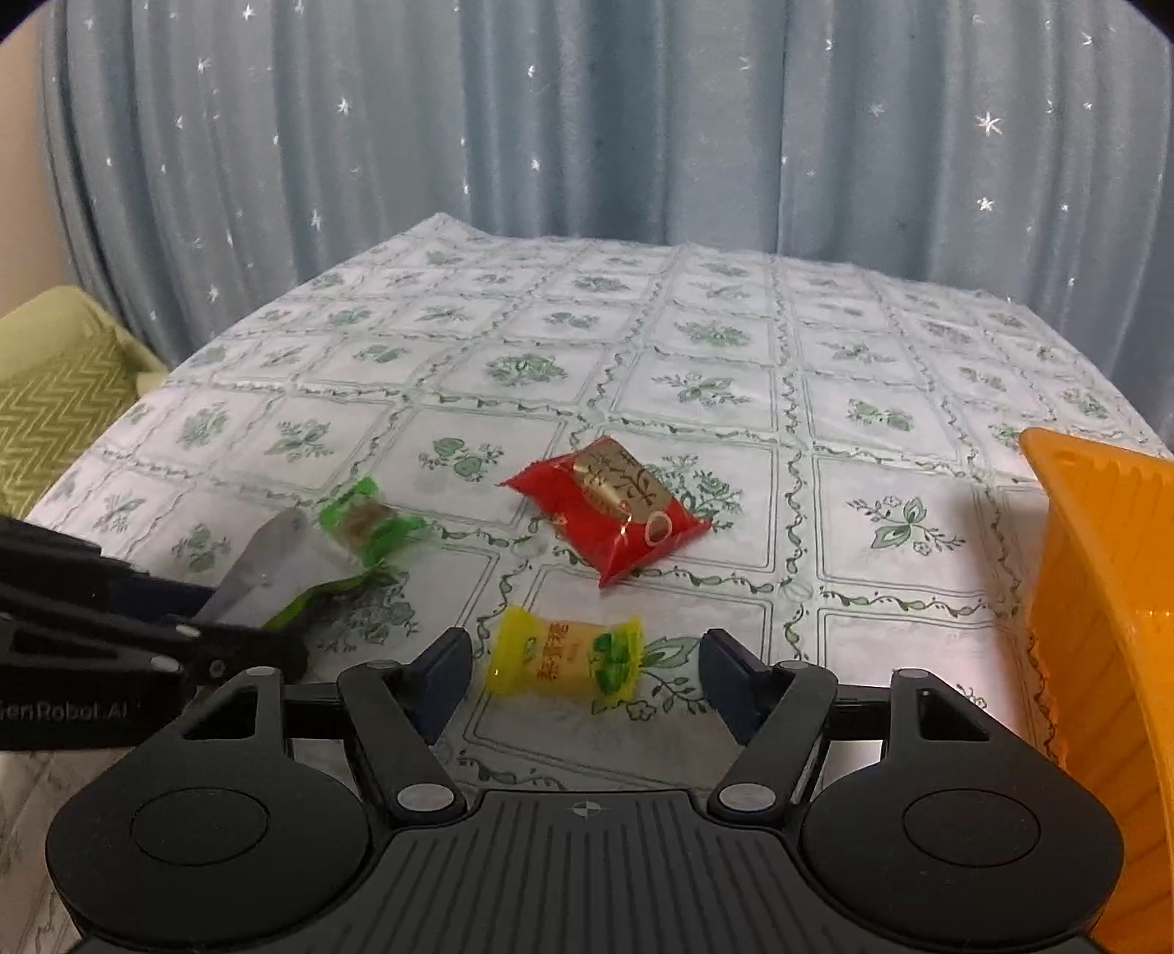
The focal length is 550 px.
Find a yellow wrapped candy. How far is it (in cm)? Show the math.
Pixel: (566, 655)
Edges: (490, 650), (641, 664)
Apparent size = √((641 - 490)² + (664 - 650)²) = 152 px
True size ≈ 4.6 cm
Distance = focal length × true size / apparent size = 550 × 4.6 / 152 = 16.6 cm
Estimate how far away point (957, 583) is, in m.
0.178
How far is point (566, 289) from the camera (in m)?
0.430
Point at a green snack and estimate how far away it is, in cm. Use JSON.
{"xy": [367, 523], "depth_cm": 20.3}
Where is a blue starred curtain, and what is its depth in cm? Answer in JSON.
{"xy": [588, 111], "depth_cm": 55.0}
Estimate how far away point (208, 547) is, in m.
0.211
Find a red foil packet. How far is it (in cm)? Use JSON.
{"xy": [613, 507], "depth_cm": 18.4}
